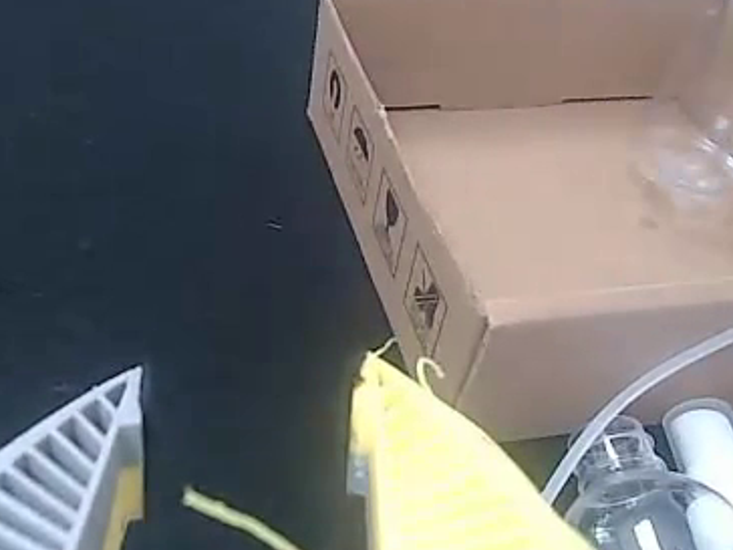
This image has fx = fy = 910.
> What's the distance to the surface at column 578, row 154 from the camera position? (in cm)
It's about 38.4 centimetres away.
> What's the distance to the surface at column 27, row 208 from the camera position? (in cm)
It's about 31.1 centimetres away.
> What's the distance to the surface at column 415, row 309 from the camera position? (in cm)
It's about 27.5 centimetres away.
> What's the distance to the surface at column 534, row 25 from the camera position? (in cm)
It's about 37.5 centimetres away.
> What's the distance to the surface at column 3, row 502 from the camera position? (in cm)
It's about 9.4 centimetres away.
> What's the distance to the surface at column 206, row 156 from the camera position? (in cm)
It's about 34.5 centimetres away.
